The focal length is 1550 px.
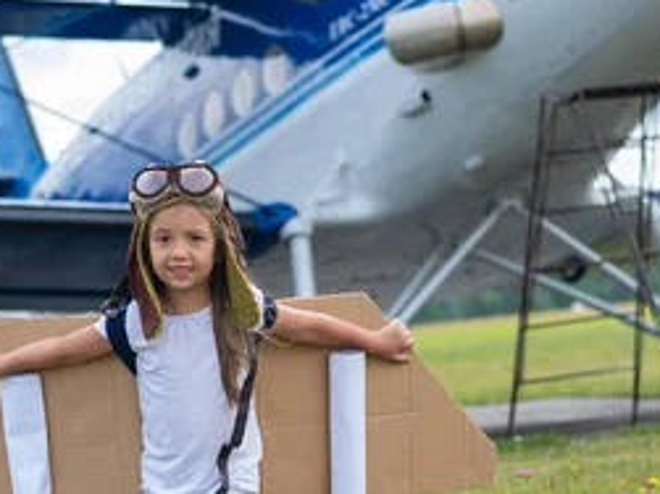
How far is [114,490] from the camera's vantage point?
158 inches

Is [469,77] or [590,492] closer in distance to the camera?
[590,492]

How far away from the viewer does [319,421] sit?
160 inches

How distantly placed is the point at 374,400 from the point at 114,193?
32.4 feet

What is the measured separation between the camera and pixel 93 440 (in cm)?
401

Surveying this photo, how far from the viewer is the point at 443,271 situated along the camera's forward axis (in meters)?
10.9

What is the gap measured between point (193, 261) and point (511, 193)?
7532mm

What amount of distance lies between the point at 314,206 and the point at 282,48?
4.23 feet

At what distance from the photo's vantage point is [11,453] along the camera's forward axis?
399cm

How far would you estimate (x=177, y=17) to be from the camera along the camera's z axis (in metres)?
13.1

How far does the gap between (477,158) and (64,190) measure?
5.48 m

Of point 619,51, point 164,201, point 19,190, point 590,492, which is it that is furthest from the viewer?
point 19,190

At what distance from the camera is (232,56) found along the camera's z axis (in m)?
12.2

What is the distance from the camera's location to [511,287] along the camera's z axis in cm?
1287

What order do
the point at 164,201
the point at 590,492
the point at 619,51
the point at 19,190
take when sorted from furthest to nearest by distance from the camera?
1. the point at 19,190
2. the point at 619,51
3. the point at 590,492
4. the point at 164,201

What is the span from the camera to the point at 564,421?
1289cm

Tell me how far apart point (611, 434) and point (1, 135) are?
10.2m

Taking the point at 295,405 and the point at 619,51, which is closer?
the point at 295,405

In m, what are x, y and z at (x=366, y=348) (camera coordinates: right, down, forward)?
(0.10, 0.26, 4.04)

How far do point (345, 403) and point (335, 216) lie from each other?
6.99m

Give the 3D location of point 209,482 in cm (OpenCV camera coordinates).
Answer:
(-29, 56, 371)

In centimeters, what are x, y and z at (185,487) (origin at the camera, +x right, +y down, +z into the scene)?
(-35, 58, 370)

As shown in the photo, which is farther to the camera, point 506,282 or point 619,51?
point 506,282
